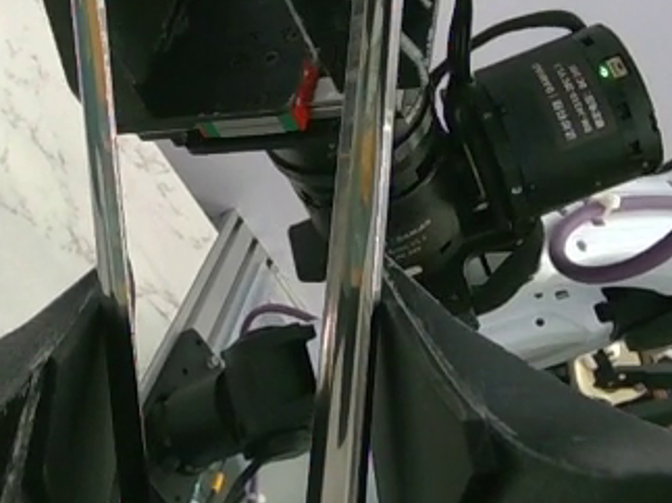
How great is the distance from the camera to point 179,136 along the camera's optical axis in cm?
22.4

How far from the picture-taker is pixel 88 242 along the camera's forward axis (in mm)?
651

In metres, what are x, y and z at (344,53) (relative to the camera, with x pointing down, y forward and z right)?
(-0.045, 0.180, 0.002)

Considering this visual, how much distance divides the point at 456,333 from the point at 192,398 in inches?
20.84

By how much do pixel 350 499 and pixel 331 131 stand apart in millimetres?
116

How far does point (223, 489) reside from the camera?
0.685m

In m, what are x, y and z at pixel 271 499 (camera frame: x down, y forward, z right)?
(0.219, 0.745, -0.059)

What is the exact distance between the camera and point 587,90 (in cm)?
27.4

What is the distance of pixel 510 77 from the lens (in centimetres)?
28.0

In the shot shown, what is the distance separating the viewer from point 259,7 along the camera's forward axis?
22.1cm

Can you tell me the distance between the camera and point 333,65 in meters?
0.184

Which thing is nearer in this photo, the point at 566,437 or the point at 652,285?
the point at 566,437

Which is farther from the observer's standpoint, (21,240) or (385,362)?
(21,240)

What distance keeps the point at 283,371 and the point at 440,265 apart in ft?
0.910

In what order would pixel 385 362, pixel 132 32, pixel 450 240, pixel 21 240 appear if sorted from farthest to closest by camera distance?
pixel 21 240 > pixel 450 240 > pixel 132 32 > pixel 385 362

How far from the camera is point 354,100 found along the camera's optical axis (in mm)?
120

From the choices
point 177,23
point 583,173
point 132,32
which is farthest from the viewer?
point 583,173

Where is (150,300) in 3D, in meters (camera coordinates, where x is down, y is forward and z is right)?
(0.042, 0.697, -0.160)

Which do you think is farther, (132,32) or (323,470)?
(132,32)

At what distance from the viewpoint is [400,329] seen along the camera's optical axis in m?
0.110

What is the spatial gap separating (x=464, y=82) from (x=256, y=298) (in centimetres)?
60.7

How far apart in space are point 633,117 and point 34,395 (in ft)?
0.773

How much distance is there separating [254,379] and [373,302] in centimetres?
45.6
